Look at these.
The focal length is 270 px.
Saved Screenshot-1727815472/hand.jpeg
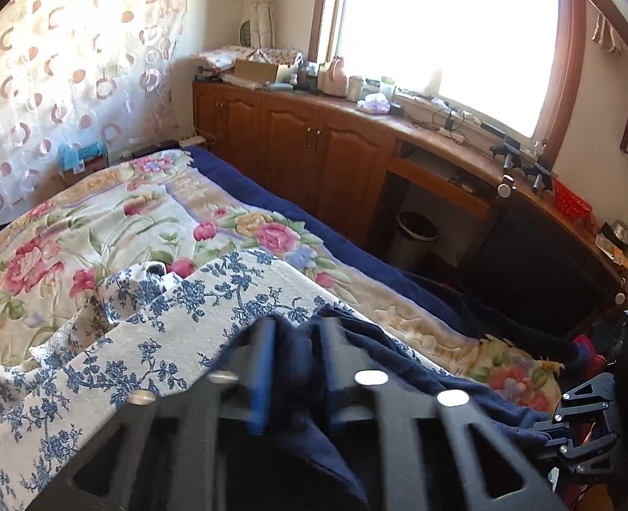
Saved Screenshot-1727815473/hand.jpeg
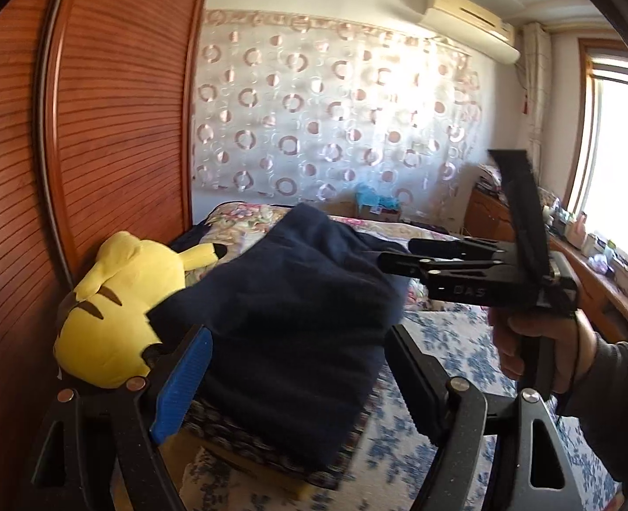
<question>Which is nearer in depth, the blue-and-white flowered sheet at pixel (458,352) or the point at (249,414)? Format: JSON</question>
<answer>{"answer": "point at (249,414)"}</answer>
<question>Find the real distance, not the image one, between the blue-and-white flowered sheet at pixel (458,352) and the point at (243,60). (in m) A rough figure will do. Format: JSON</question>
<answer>{"answer_m": 1.95}</answer>
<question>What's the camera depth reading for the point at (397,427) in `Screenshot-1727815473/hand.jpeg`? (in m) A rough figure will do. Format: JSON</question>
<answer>{"answer_m": 0.22}</answer>
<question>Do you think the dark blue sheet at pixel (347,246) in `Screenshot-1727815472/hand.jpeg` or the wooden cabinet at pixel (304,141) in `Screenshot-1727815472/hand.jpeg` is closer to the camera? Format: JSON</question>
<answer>{"answer": "dark blue sheet"}</answer>
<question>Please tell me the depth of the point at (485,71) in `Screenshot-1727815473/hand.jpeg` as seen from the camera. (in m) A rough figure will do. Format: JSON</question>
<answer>{"answer_m": 1.43}</answer>
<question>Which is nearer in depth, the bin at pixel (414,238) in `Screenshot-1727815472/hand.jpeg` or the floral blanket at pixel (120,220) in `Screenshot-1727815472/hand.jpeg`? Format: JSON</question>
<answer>{"answer": "floral blanket"}</answer>
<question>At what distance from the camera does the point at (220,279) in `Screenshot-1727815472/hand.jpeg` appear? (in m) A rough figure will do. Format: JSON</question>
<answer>{"answer_m": 0.25}</answer>
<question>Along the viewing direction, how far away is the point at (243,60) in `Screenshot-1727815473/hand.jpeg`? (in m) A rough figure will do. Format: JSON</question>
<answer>{"answer_m": 1.44}</answer>
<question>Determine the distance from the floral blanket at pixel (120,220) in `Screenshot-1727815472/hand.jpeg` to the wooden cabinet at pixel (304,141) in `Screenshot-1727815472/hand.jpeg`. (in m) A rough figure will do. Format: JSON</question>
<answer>{"answer_m": 0.89}</answer>
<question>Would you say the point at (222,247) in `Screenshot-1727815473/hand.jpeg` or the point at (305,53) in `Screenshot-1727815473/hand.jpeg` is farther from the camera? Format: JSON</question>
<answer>{"answer": "point at (305,53) in `Screenshot-1727815473/hand.jpeg`"}</answer>
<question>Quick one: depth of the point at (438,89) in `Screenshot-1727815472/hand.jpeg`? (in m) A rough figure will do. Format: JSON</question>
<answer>{"answer_m": 1.11}</answer>
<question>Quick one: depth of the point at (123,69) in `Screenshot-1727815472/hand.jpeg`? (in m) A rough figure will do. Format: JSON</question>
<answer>{"answer_m": 0.99}</answer>
